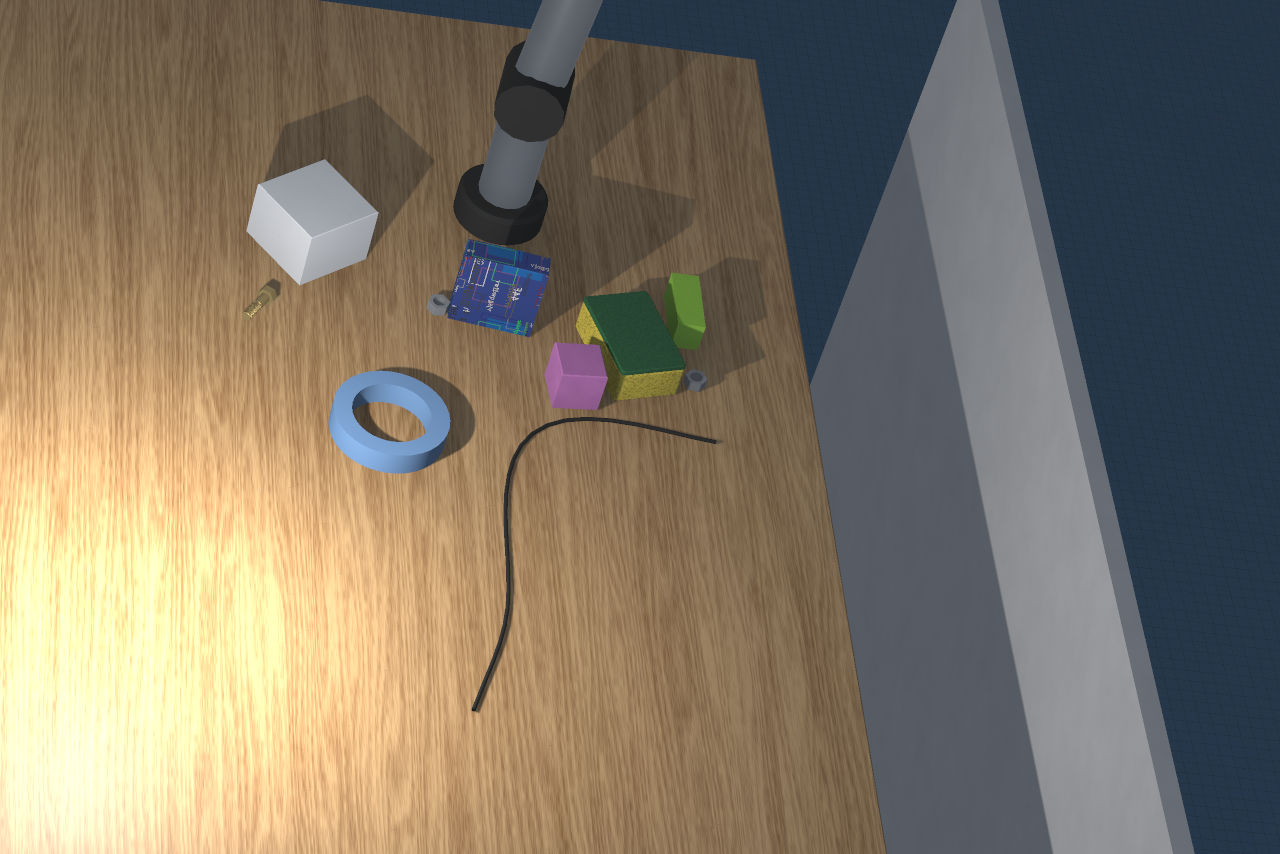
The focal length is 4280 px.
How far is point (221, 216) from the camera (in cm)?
416.3
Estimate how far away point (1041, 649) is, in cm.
403.4
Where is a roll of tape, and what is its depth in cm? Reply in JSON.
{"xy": [380, 448], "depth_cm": 395.4}
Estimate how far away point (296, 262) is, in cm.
411.0
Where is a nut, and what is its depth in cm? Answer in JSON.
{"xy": [697, 377], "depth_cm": 416.0}
